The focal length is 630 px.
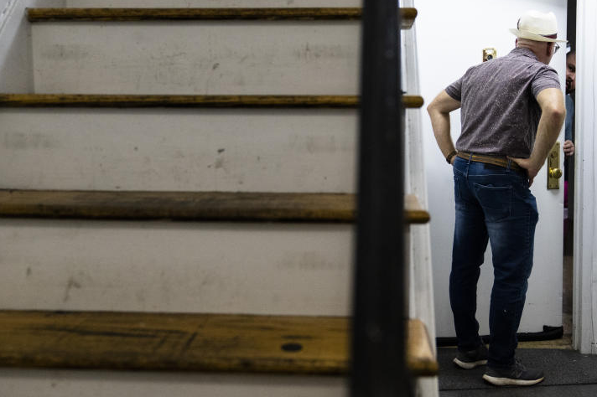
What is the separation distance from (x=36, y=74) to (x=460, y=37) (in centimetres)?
211

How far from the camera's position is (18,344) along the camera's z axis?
1019 mm

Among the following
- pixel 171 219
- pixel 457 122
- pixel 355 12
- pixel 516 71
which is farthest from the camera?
pixel 457 122

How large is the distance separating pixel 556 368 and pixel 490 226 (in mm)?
734

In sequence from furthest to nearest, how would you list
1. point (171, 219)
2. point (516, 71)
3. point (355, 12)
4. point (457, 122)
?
point (457, 122)
point (516, 71)
point (355, 12)
point (171, 219)

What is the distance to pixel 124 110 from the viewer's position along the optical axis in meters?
1.32

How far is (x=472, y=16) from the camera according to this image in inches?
118

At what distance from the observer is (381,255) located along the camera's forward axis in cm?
43

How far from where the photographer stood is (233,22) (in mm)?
1448

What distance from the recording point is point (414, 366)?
891 millimetres

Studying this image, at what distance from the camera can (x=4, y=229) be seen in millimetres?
1187

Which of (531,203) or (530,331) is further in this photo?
(530,331)

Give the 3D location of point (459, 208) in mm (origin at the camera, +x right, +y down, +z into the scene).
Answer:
(711, 46, 2741)

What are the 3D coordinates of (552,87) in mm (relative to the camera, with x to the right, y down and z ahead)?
(978, -427, 2373)

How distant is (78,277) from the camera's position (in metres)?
1.18

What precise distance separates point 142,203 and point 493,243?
1791 millimetres

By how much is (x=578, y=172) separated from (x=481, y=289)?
73 cm

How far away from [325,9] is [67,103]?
0.59m

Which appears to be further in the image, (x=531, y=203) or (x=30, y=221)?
(x=531, y=203)

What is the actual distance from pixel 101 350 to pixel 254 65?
2.42ft

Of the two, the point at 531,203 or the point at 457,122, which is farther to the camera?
the point at 457,122

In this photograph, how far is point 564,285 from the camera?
4.15m

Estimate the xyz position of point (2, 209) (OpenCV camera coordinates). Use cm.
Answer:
(-54, 2, 117)
